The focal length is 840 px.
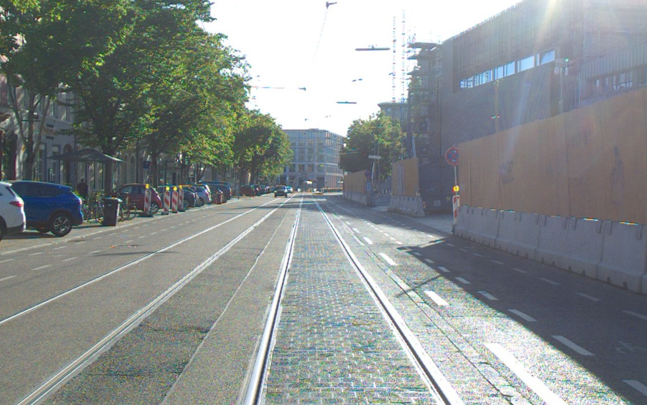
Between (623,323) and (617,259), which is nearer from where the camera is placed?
(623,323)

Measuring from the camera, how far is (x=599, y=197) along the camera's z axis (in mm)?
15171

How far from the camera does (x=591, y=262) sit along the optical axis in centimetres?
1501

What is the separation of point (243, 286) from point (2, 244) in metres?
11.7

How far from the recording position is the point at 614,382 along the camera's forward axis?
270 inches

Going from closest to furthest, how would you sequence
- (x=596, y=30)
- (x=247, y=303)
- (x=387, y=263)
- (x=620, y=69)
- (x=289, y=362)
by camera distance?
(x=289, y=362)
(x=247, y=303)
(x=387, y=263)
(x=620, y=69)
(x=596, y=30)

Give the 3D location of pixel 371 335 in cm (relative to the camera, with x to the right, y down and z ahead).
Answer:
(50, 131, 866)

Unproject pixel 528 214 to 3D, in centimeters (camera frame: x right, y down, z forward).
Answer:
(490, 26, 1994)

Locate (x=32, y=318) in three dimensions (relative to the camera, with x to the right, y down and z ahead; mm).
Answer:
(-3306, 1251, 9552)

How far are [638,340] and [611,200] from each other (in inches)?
245

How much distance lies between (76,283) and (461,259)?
884 cm

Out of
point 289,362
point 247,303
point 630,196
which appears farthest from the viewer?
point 630,196

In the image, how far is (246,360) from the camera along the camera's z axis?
7.44 meters

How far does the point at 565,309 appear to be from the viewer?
35.6 feet

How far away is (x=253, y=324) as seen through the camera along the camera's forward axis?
30.4 ft

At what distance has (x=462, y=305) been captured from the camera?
11.2m

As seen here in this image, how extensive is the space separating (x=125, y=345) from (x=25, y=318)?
80.3 inches

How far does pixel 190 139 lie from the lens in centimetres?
5158

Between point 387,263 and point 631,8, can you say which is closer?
point 387,263

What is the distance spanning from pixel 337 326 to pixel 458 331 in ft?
4.33

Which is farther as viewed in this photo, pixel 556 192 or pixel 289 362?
pixel 556 192

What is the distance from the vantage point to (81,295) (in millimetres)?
11485

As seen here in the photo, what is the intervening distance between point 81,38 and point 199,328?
21384 mm
